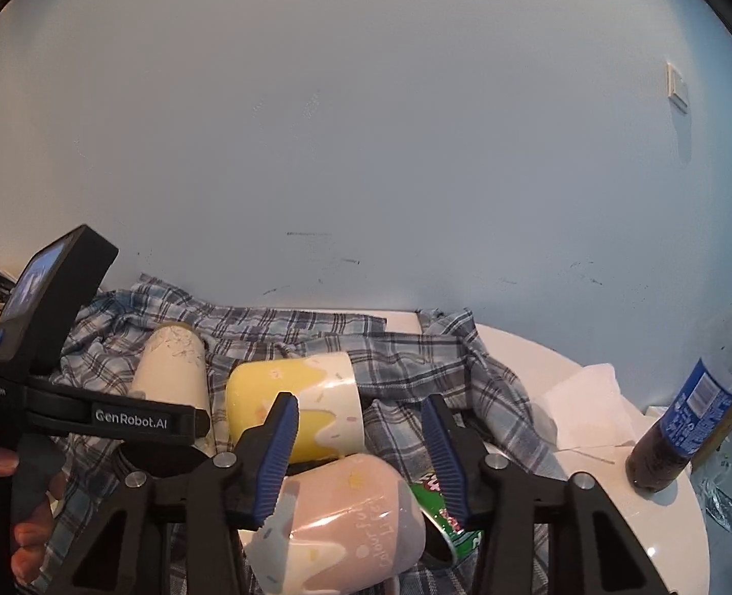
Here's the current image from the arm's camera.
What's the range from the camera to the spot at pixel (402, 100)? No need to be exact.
33 cm
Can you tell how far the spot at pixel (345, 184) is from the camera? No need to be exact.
38 cm
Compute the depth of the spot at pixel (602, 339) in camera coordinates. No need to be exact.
55 cm
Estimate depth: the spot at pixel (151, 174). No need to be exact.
34 cm
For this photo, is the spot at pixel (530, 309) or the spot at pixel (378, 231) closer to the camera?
the spot at pixel (378, 231)
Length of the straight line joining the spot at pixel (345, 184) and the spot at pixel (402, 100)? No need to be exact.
13 cm
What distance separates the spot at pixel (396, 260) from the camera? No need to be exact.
44 cm
